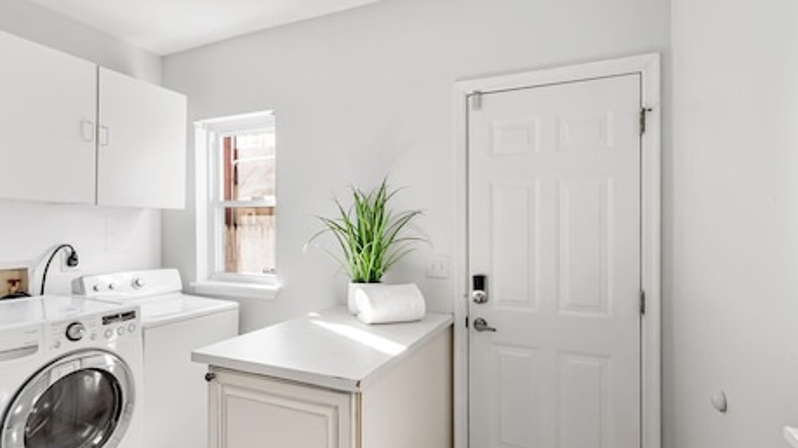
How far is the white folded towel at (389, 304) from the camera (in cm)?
207.8
